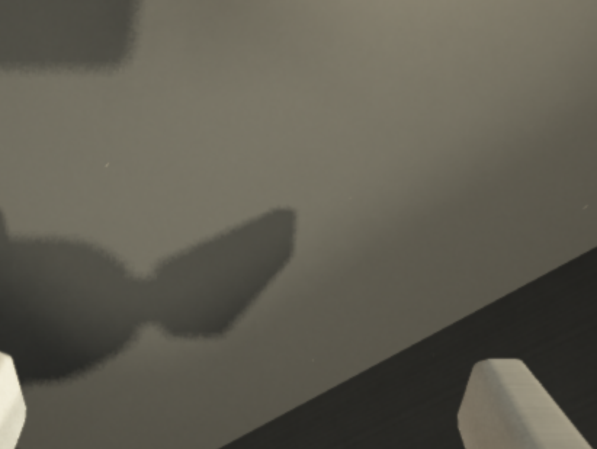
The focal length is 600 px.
Estimate how far from the lens the bin at pixel (256, 237) is. -> 18.3 centimetres.
Please tell me the depth of the point at (61, 71) as seen from the camera. -> 15.0 centimetres.
Estimate, in the real 3D scene, the distance from the point at (324, 87) to the bin at pixel (256, 237). -> 4.9 centimetres.
